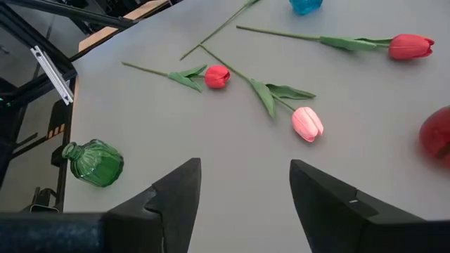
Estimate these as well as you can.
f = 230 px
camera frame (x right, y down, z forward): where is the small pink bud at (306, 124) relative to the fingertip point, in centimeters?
(9.1, -2.4, 17.6)
